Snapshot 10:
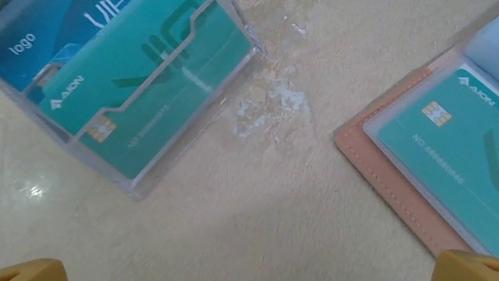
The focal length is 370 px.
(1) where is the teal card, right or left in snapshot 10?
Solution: right
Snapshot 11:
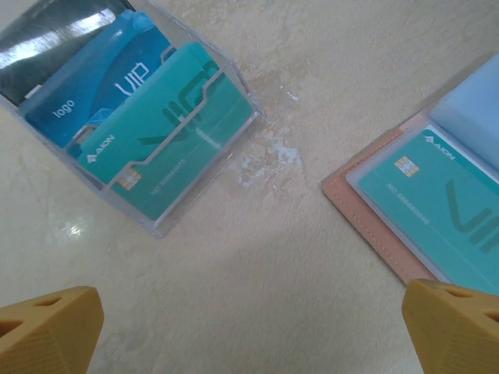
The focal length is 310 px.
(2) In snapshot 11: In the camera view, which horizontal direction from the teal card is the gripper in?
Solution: left
